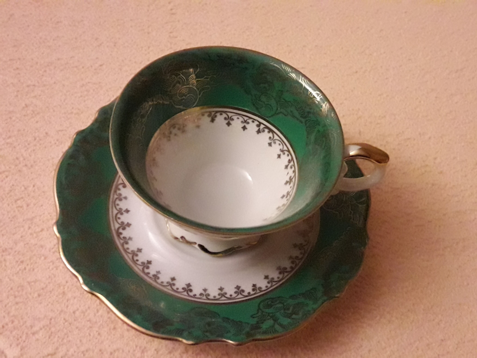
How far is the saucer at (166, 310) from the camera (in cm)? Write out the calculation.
Edges: (57, 169), (356, 274)
Actual span ≈ 15.7 cm
Span in pixels = sqrt((356 - 57)^2 + (274 - 169)^2) = 317 px
Focal length ≈ 390 px
Depth = focal length * actual span / span in pixels = 390 * 15.7 / 317 = 19.3 cm
